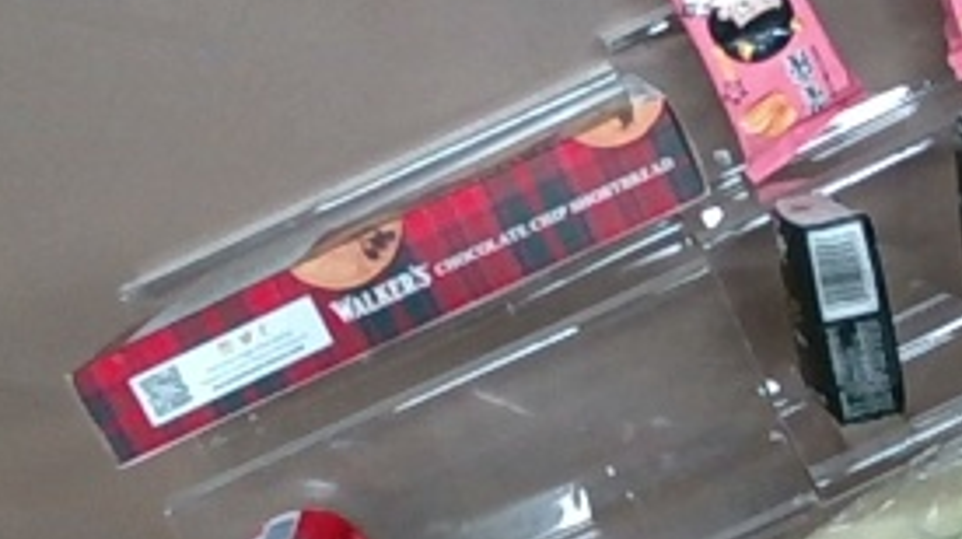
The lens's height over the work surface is 59.1 centimeters.
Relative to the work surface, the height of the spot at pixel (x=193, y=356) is 11.1 centimeters.
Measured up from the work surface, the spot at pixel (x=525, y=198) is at 11.2 centimeters.
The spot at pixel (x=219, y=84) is 0.0 centimeters above the work surface.
